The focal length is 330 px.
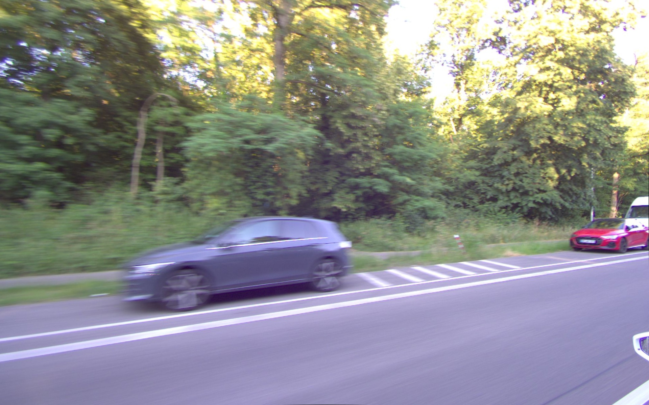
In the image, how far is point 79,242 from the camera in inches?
367

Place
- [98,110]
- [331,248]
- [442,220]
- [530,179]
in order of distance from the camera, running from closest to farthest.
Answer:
[331,248] → [98,110] → [442,220] → [530,179]

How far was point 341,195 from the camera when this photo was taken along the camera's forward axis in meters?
17.1

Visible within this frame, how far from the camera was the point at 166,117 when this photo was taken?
639 inches

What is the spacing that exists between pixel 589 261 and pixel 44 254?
49.5ft

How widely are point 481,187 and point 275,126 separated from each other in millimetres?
18348

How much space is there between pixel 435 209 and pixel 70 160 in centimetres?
1900

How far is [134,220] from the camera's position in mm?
12259

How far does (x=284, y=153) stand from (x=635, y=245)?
15.6 m

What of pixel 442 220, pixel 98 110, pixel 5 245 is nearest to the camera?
pixel 5 245

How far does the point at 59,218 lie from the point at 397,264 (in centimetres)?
1076

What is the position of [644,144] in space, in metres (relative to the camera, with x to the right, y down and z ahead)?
(28.82, -5.28, 30.25)

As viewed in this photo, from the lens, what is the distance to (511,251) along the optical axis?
42.0 feet

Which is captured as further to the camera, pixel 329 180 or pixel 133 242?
pixel 329 180

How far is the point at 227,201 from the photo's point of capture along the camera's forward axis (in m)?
13.9

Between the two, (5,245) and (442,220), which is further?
(442,220)

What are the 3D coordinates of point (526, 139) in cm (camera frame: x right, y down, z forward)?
(1450, -459, 2424)

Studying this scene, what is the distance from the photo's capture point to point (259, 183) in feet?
47.5

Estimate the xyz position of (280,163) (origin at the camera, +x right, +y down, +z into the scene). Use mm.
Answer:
(-2065, -1772, 14812)

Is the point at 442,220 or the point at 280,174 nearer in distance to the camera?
the point at 280,174

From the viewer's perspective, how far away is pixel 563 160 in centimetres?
2199

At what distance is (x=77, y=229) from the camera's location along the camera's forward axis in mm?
9758

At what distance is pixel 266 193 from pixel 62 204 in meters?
7.25
